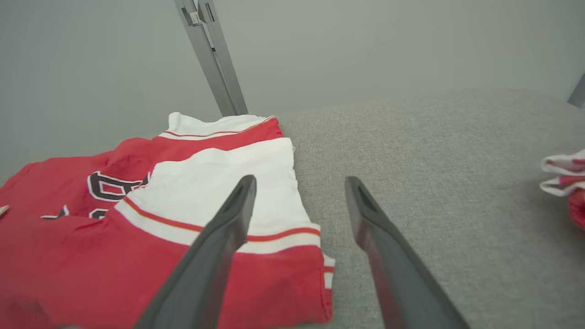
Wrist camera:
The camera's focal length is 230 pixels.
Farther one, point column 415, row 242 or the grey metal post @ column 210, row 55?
The grey metal post @ column 210, row 55
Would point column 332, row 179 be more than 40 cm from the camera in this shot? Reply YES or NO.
NO
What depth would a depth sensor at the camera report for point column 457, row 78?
53.8 cm
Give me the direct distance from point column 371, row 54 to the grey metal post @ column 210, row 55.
37.6 cm
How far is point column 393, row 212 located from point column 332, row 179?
5.5 cm
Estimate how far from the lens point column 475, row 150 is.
19.2 cm
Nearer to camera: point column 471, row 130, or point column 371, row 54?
Point column 471, row 130
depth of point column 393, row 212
15.8 cm
